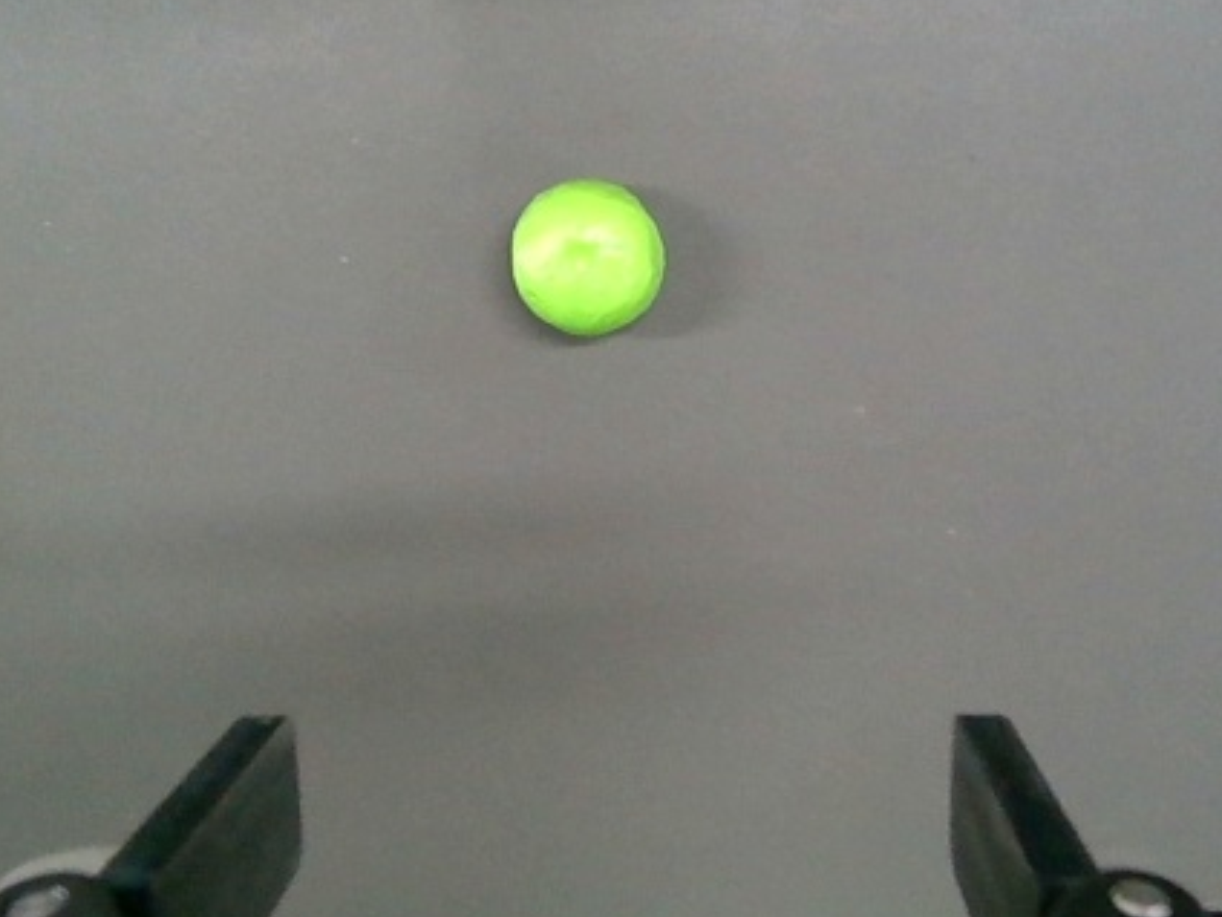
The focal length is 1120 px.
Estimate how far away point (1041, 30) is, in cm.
57.5
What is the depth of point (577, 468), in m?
0.63
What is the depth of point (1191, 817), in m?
0.66
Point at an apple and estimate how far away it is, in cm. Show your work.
Pixel: (589, 260)
Endpoints: (587, 180), (587, 338)
Apparent size = 338 - 180 = 158 px
True size ≈ 7.7 cm
Distance from the camera = focal length * true size / apparent size = 1120 * 7.7 / 158 = 54.6 cm
